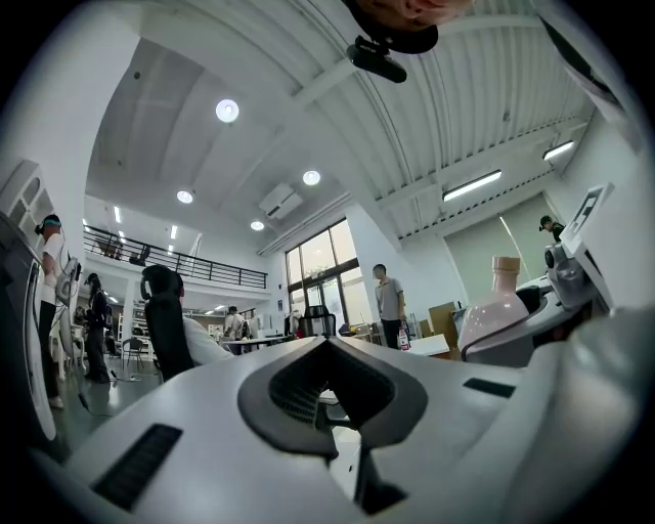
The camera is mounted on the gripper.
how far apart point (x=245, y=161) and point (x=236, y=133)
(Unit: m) 0.93
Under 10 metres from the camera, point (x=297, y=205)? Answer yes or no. yes
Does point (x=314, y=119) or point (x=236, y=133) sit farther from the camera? point (x=236, y=133)
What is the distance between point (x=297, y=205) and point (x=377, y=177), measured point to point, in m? 4.08
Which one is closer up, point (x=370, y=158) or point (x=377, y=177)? point (x=370, y=158)
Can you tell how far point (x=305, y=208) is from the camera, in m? 5.99
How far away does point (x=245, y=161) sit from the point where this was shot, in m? 4.05
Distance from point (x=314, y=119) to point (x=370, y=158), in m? 0.91
